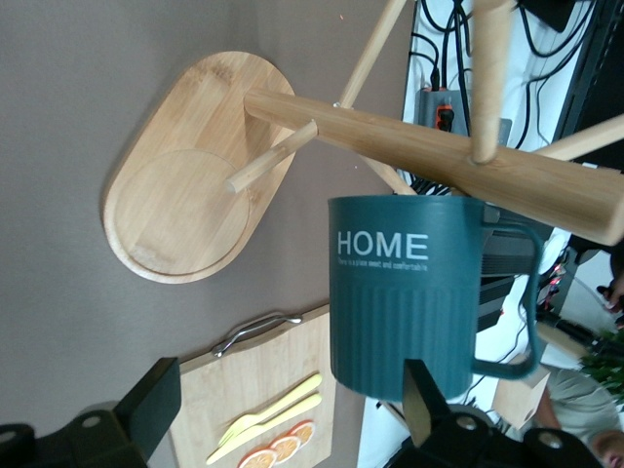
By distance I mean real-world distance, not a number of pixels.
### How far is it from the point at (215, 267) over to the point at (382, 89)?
approximately 26.7 centimeters

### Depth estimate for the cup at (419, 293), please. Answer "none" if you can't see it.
approximately 17.1 centimeters

